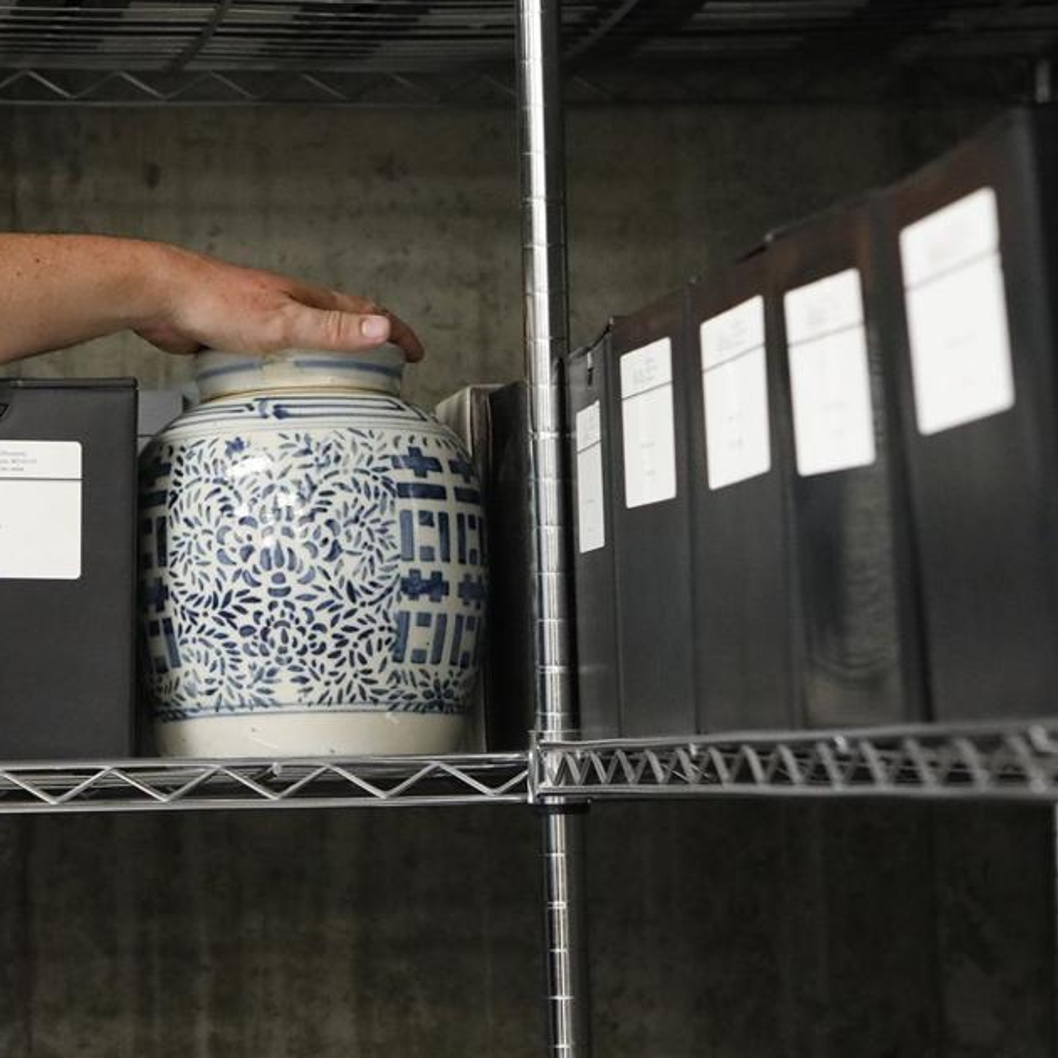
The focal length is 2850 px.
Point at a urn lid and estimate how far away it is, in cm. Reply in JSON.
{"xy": [299, 371], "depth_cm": 155.9}
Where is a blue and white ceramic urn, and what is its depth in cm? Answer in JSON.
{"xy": [309, 565], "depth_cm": 150.9}
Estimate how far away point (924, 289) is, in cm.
113.4
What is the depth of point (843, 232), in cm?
118.8
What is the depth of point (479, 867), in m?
1.988
